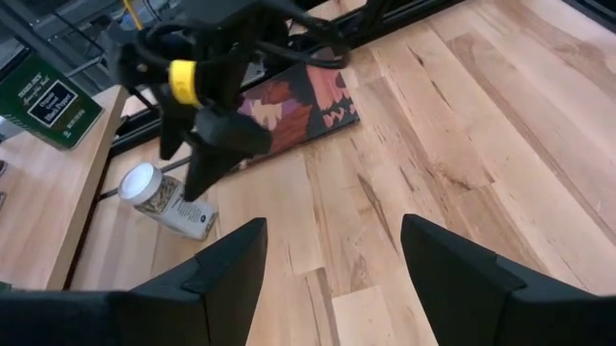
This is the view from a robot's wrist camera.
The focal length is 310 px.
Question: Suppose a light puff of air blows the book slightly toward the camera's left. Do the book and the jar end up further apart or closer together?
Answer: closer together

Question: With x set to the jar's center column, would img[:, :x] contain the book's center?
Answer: no

